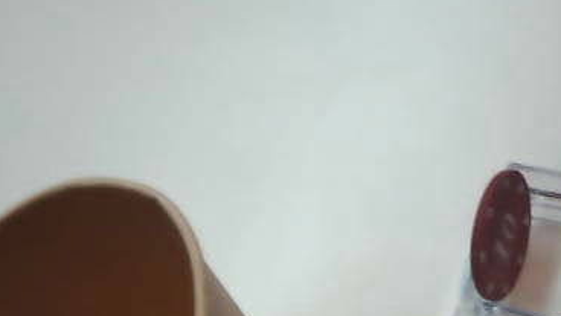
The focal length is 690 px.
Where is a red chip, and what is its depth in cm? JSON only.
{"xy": [500, 231], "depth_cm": 19.7}
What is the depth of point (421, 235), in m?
0.23
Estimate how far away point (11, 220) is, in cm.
17.2
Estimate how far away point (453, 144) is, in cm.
24.6
